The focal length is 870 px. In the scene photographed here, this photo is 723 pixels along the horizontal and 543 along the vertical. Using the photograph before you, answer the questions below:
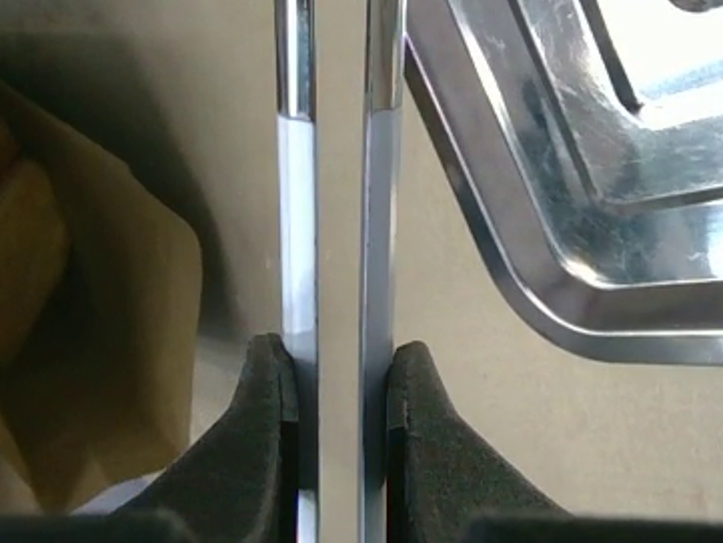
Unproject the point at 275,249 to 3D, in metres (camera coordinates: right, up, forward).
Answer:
(-0.040, 0.010, 0.404)

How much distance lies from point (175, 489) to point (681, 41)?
16.4cm

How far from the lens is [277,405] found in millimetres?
109

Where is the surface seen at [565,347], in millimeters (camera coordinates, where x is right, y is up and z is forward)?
(61, -23, 261)

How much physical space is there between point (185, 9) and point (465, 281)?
17.1 cm

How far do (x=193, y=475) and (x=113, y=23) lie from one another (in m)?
0.379

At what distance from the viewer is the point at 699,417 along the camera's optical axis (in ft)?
0.816

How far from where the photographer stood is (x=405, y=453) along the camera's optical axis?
94 mm

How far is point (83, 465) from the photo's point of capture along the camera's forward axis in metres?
0.444

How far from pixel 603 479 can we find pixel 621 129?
0.131 m

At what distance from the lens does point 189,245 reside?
17.72 inches

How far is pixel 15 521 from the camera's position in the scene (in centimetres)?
3.5

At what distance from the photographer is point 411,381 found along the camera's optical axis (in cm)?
11.9

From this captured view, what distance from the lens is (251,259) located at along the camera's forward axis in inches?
16.88

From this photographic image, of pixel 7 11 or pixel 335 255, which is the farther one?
pixel 7 11

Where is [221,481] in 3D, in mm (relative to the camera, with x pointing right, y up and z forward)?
(-14, -21, 86)

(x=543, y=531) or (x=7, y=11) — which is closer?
(x=543, y=531)

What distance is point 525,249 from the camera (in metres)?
0.264

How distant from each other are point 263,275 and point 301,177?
313mm

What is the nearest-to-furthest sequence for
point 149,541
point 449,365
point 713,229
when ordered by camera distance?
point 149,541 → point 713,229 → point 449,365

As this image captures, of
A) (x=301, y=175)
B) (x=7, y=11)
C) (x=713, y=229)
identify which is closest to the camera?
(x=301, y=175)

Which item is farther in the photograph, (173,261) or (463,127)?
(173,261)
